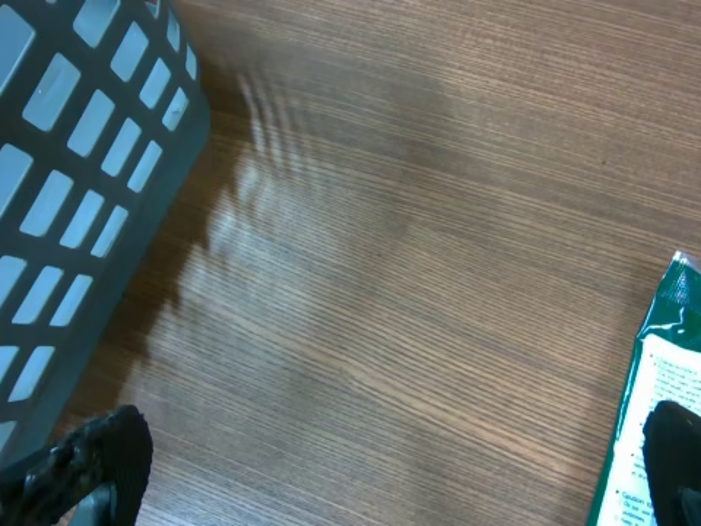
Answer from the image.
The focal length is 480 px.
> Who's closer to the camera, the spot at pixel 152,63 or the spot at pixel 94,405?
spot at pixel 152,63
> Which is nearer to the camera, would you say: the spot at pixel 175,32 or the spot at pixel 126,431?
spot at pixel 126,431
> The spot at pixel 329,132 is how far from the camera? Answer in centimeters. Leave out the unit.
29.8
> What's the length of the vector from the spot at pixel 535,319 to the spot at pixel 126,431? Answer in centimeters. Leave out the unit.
21.2
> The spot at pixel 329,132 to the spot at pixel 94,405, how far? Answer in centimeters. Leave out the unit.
20.9
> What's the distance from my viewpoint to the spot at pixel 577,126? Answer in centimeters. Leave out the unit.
27.0
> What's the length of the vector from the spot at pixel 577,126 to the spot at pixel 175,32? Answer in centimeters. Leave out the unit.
22.4
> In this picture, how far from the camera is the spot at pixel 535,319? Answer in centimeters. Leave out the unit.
24.9
